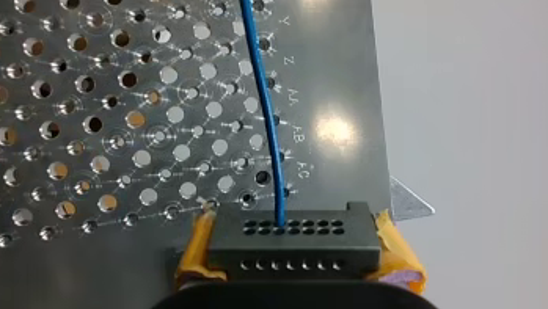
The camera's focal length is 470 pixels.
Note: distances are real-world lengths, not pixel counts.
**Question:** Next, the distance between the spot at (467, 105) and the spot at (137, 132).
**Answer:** 199 mm.

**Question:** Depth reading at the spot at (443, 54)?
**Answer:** 290 mm.

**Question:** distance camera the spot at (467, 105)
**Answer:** 296 mm.

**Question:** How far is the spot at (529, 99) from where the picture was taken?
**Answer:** 305 mm.

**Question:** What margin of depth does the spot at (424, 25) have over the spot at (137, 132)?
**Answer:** 44 mm.

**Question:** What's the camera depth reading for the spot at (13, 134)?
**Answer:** 232 mm.

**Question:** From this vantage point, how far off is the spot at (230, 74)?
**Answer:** 247 mm.

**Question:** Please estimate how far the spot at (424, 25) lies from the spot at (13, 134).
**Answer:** 233 mm.

